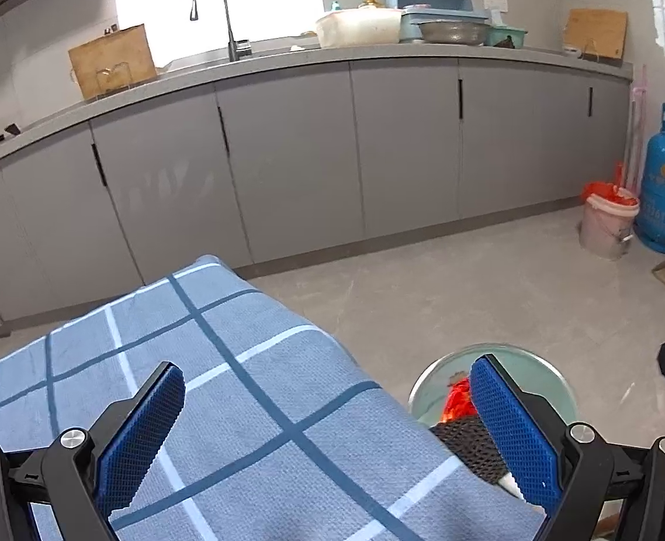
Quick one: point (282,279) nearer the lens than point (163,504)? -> No
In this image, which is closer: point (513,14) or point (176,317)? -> Point (176,317)
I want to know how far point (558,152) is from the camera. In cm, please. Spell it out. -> One hundred thirty-nine centimetres
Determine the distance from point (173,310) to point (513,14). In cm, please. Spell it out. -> Two hundred twenty-five centimetres
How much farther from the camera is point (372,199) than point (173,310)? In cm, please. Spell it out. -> Eighty-six centimetres
